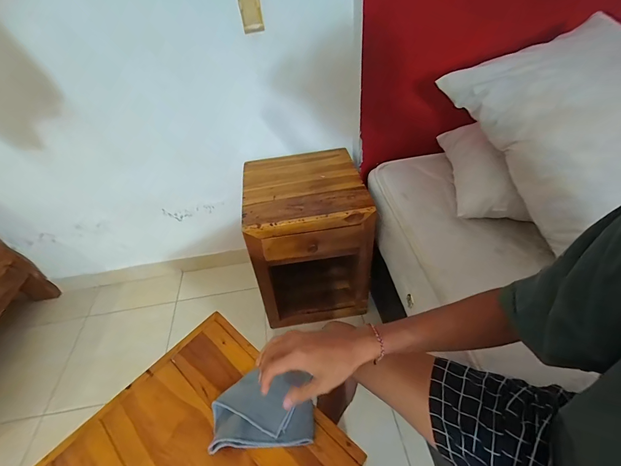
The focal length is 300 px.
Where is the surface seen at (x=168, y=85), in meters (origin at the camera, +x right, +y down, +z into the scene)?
(-0.505, -0.523, 1.075)

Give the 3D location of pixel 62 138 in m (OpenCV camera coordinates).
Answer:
(-0.881, -0.337, 1.077)

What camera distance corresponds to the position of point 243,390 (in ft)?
1.557

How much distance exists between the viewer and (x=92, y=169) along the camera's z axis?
1.162 m

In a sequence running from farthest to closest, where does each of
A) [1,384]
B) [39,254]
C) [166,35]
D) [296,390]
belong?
1. [39,254]
2. [1,384]
3. [166,35]
4. [296,390]

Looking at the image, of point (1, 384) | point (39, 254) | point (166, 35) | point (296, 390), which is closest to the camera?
point (296, 390)

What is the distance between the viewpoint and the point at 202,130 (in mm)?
1185

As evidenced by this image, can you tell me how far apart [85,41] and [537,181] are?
1.329 metres

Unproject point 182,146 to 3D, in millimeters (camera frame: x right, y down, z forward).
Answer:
(-512, -344, 1208)

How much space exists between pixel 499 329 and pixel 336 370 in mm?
235

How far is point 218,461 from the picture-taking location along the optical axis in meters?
0.423

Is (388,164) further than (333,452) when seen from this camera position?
Yes

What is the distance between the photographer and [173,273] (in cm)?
156.0

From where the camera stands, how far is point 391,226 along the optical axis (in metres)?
0.901

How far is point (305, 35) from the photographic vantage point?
41.94 inches

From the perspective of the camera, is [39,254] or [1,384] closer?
[1,384]

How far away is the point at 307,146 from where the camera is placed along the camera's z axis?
1.202 metres

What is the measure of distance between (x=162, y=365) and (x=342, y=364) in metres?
0.333

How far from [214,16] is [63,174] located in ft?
2.695

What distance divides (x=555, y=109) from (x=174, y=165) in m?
1.221

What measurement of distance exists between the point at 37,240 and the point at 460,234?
5.497ft

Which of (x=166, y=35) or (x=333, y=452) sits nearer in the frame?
(x=333, y=452)

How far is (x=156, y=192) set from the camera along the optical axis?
4.130 feet
